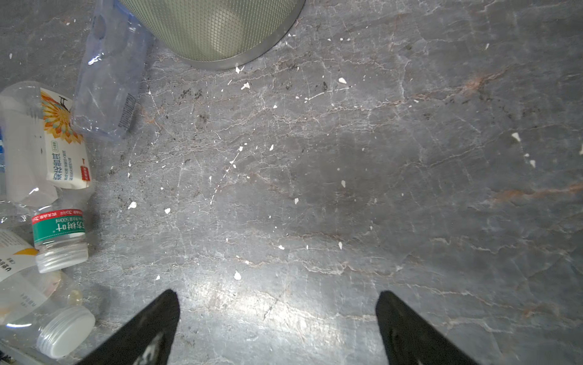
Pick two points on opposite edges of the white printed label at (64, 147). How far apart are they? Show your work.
Real size ≈ 11.5 cm
Edges: (59, 94), (69, 188)
Size in pixels = √((69 − 59)² + (188 − 94)²) = 95 px
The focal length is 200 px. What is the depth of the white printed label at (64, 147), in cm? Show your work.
Depth = focal length × real size / size in pixels = 200 × 11.5 / 95 = 24.2 cm
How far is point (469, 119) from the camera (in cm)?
19.0
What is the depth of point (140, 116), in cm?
27.5
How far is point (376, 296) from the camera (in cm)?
18.6
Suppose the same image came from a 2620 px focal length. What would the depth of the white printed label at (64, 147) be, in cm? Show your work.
Depth = focal length × real size / size in pixels = 2620 × 11.5 / 95 = 317.2 cm
